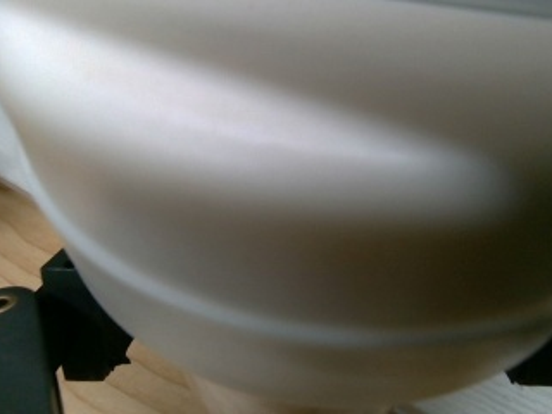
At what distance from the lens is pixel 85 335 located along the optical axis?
0.07 m

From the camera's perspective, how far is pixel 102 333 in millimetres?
72

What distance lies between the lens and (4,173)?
19.2cm

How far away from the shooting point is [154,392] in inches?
5.40

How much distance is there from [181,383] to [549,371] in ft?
0.38

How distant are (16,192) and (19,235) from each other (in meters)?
0.03

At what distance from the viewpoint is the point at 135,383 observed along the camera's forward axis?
13.9 cm

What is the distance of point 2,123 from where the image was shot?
0.22 meters

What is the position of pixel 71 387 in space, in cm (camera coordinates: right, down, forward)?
(-7.2, 6.3, 12.9)

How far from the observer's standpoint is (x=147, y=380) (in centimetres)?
14.0

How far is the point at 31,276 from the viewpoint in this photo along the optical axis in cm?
17.0

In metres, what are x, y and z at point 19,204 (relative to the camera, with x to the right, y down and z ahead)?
(-0.138, -0.001, 0.198)

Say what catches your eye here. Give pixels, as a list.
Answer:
- bowl [290,188]
